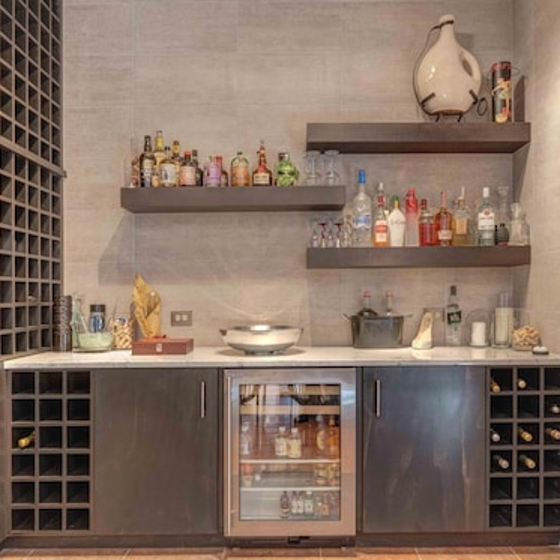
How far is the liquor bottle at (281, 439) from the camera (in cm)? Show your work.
Endpoints: (280, 426), (282, 457)
Actual size ≈ 14.4 cm
Size in the image = √((282 − 280)² + (457 − 426)²) = 31 px
Focal length ≈ 490 px
Distance = focal length × actual size / size in the image = 490 × 14.4 / 31 = 227.6 cm
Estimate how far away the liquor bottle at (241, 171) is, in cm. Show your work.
Endpoints: (240, 151), (240, 186)
Actual size ≈ 18.4 cm
Size in the image = 186 − 151 = 35 px
Distance = focal length × actual size / size in the image = 490 × 18.4 / 35 = 257.6 cm
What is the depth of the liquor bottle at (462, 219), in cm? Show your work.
Endpoints: (462, 186), (461, 245)
Actual size ≈ 32.3 cm
Size in the image = √((462 − 461)² + (245 − 186)²) = 59 px
Distance = focal length × actual size / size in the image = 490 × 32.3 / 59 = 268.3 cm
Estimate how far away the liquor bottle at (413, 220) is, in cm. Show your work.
Endpoints: (412, 187), (411, 246)
Actual size ≈ 32.4 cm
Size in the image = √((412 − 411)² + (246 − 187)²) = 59 px
Distance = focal length × actual size / size in the image = 490 × 32.4 / 59 = 269.1 cm
